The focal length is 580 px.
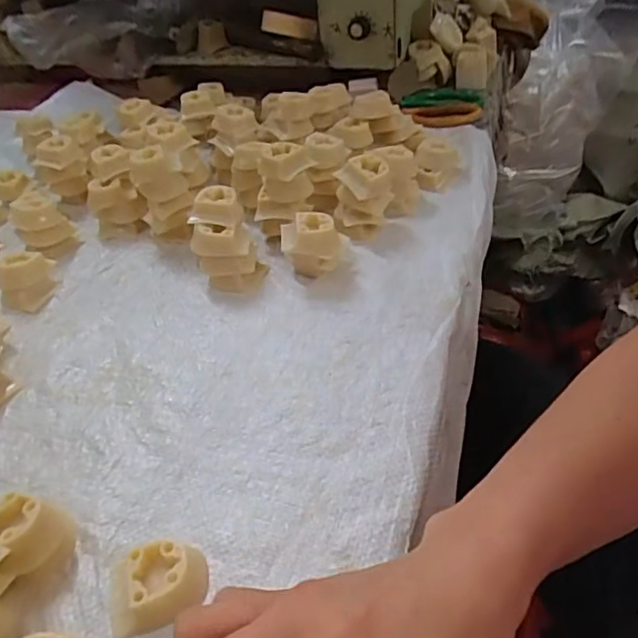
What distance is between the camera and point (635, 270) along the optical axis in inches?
51.21

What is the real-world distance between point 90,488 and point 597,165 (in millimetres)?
1308

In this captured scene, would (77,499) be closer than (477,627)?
No

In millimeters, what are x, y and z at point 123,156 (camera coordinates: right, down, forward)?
(-187, -156, 559)

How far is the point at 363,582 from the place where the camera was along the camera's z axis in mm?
208

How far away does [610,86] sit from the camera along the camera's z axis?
127.9cm

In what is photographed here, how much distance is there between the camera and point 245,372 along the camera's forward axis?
0.397m

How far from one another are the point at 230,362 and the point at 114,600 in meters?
0.168

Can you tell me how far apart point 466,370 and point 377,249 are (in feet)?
0.409

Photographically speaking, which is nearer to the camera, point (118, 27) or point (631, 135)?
point (118, 27)

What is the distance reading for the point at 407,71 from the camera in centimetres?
77.2

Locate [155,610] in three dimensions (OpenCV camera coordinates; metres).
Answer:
(-0.075, 0.133, 0.267)

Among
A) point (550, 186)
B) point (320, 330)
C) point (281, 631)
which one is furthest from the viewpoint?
point (550, 186)

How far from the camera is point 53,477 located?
1.120ft

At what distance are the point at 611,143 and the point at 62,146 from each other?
1183mm

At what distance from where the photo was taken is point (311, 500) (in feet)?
1.037

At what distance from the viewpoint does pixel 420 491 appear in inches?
12.50

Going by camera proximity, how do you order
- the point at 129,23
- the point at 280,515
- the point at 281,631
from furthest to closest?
the point at 129,23
the point at 280,515
the point at 281,631

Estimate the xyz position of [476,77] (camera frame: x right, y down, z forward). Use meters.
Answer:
(0.215, -0.329, 0.794)

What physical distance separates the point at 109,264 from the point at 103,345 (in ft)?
0.373

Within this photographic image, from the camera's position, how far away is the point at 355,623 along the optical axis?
0.181 metres

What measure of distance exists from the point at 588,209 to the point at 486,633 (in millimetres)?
1235
